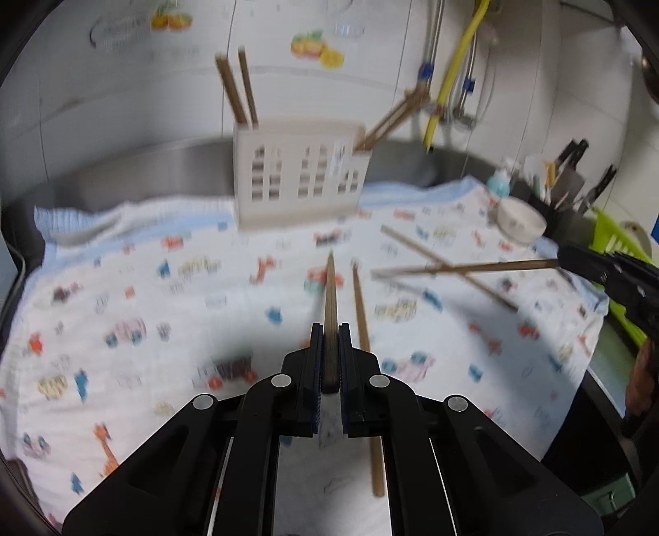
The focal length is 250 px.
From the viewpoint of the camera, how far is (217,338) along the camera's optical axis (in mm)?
197

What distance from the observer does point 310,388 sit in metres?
0.079

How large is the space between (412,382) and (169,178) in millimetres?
400

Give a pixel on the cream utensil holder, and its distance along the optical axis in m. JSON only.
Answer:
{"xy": [300, 181], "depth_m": 0.314}

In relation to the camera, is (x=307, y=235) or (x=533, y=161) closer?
(x=307, y=235)

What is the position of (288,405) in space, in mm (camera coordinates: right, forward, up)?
(-14, 73, -45)

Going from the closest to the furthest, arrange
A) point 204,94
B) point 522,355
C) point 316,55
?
point 522,355
point 204,94
point 316,55

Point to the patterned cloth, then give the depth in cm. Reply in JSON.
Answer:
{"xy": [144, 288], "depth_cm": 21.9}

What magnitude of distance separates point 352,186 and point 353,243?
0.300 feet

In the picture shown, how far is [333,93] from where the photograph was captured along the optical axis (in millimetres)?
371

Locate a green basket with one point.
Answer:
(605, 232)

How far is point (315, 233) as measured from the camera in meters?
0.344

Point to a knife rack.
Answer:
(562,221)

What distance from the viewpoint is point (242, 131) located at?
0.787 ft

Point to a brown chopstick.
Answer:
(329,288)

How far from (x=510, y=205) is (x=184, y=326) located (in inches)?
25.28

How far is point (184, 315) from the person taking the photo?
0.680 feet

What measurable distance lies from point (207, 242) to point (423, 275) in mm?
279

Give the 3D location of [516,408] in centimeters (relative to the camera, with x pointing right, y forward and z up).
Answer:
(17.7, 16.7, -13.6)

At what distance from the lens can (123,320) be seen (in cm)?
18.3

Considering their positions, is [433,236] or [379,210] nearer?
[433,236]

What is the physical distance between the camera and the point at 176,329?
0.194 metres
